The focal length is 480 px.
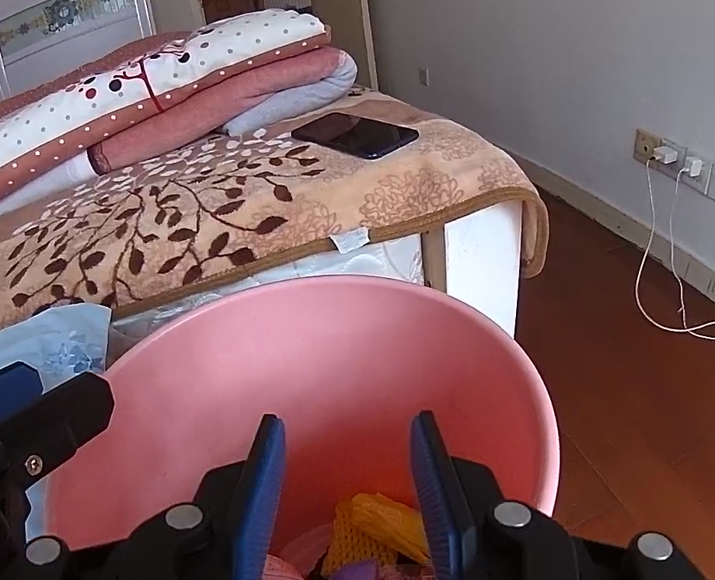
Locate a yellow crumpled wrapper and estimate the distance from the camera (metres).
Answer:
(390, 522), 0.320 metres

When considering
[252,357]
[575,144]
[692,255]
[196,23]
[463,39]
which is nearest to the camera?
[252,357]

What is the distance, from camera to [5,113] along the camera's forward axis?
44.42 inches

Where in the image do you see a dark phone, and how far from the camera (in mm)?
(355,136), 510 mm

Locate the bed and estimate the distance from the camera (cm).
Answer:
[169,247], 40.8 cm

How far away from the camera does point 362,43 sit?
2391 millimetres

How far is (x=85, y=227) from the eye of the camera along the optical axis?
1.443 feet

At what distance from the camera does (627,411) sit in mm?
738

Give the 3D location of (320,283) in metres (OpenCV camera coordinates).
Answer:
(-0.021, -0.004, 0.269)

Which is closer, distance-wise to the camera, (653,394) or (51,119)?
(51,119)

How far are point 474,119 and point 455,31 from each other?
0.38m

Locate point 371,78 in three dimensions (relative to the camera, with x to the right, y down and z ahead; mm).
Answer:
(78, -1179, 2480)

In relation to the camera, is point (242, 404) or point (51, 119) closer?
point (242, 404)

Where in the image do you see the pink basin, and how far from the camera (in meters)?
[308,340], 0.280 meters

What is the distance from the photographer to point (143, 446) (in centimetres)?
23.6

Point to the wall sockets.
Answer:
[697,173]

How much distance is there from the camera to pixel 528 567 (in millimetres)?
64

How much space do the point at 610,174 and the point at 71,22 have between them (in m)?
2.52

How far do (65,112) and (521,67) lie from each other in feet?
4.60

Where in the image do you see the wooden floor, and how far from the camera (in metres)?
[705, 480], 0.588 metres

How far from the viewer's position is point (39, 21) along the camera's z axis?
5.885 feet

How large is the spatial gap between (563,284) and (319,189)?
0.83 metres

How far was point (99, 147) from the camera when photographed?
55.6 cm
